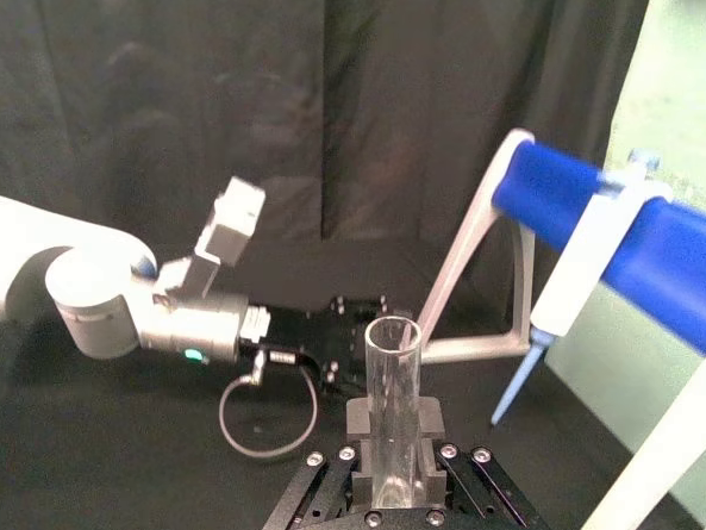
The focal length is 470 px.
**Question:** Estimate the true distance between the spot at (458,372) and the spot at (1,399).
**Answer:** 18.7 inches

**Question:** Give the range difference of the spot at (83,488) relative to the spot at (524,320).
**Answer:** -7.9 inches

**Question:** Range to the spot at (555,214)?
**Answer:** 15.4 inches

